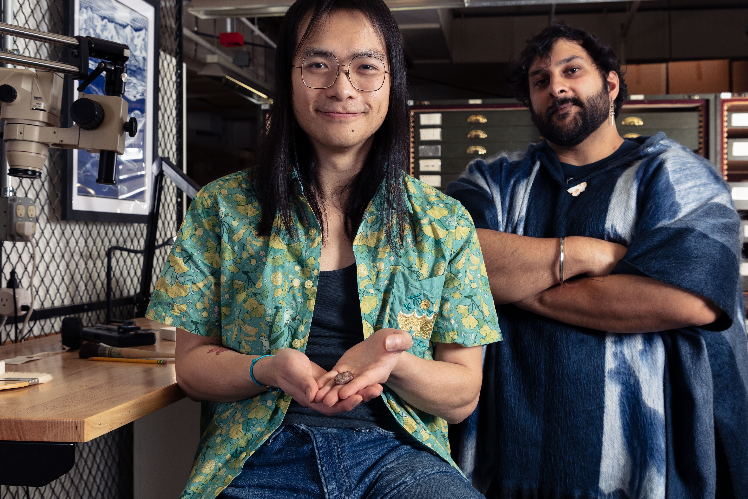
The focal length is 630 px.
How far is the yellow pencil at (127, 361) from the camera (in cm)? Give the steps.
Edges: (88, 359), (167, 362)
True size across the line of sight ≈ 18.2 cm
Size in pixels = √((167 − 88)² + (362 − 359)²) = 79 px
Distance = focal length × true size / size in pixels = 630 × 18.2 / 79 = 145.1 cm
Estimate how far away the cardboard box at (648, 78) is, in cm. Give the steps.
Edges: (624, 78), (666, 78)
True size across the line of sight ≈ 30.3 cm
Size in pixels = 666 − 624 = 42 px
Distance = focal length × true size / size in pixels = 630 × 30.3 / 42 = 454.5 cm
